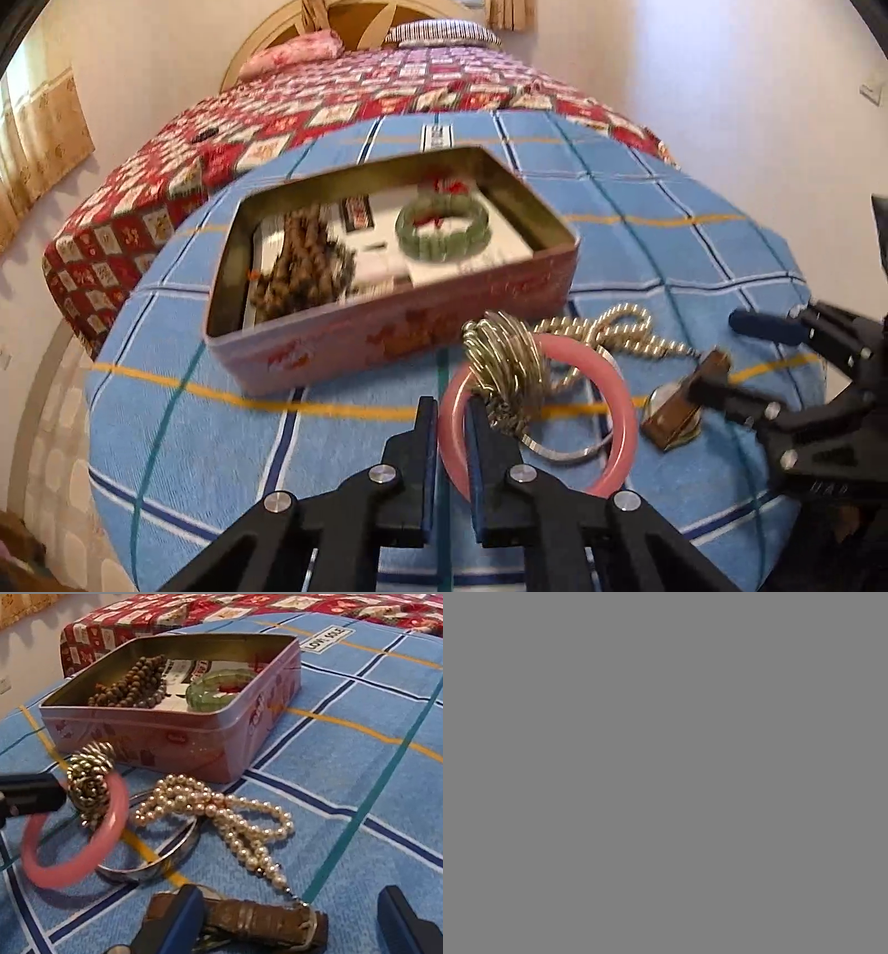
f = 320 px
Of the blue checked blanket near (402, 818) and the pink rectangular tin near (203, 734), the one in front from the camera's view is the blue checked blanket.
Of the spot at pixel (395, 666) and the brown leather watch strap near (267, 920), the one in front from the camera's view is the brown leather watch strap near (267, 920).
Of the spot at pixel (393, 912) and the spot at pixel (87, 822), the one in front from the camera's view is the spot at pixel (393, 912).
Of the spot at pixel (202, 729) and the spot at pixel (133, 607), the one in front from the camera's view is the spot at pixel (202, 729).
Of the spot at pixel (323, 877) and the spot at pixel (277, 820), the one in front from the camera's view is the spot at pixel (323, 877).
